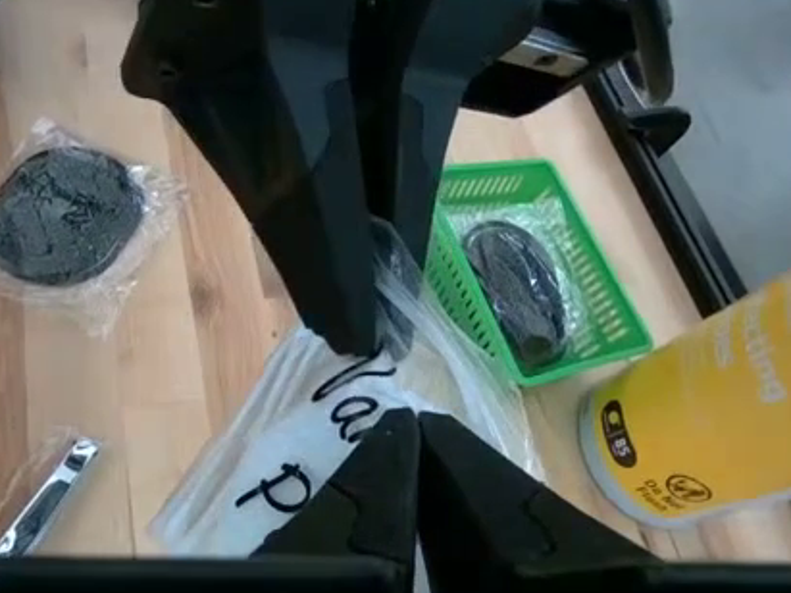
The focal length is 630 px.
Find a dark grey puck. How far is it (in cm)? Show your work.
Location: (62, 212)
Edge pixels: (10, 177), (116, 257)
Size in pixels = √((116 − 10)² + (257 − 177)²) = 133 px
Actual size ≈ 7.4 cm
Distance from the camera = focal length × actual size / size in pixels = 630 × 7.4 / 133 = 35.1 cm
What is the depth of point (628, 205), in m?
0.540
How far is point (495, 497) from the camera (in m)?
0.072
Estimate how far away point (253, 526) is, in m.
0.136
